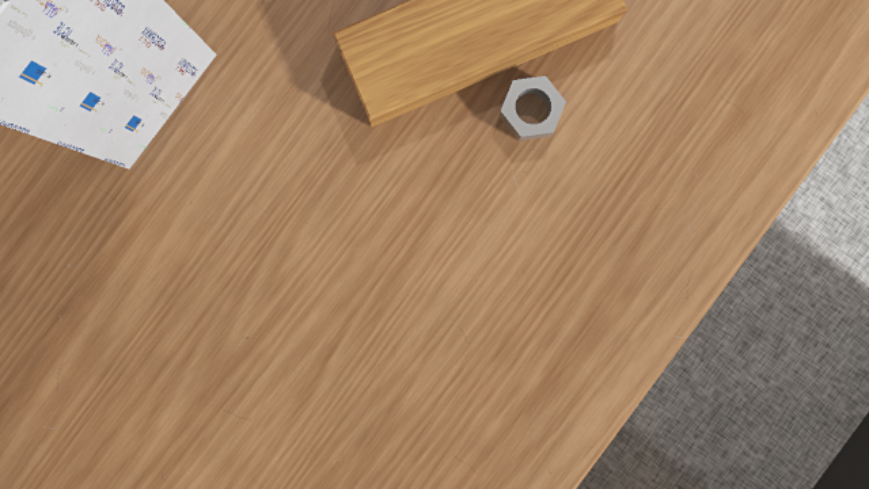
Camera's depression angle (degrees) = 88
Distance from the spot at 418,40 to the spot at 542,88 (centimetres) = 6.0
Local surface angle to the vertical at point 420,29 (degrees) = 90
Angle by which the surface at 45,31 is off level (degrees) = 90
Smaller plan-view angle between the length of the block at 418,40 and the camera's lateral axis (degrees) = 23
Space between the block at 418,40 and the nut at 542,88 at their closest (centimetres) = 0.7
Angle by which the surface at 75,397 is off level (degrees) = 0
